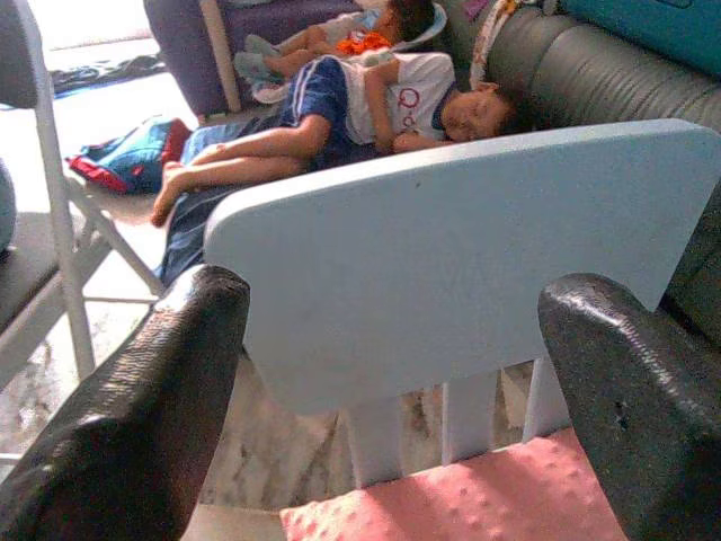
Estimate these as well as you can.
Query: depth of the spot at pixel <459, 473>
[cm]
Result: 41.4 cm.
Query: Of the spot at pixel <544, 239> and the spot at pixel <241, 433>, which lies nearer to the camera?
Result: The spot at pixel <544, 239>.
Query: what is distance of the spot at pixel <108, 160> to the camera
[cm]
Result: 128.4 cm.
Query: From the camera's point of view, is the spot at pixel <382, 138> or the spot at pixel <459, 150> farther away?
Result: The spot at pixel <382, 138>.
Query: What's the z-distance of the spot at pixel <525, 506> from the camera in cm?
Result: 38.4 cm.
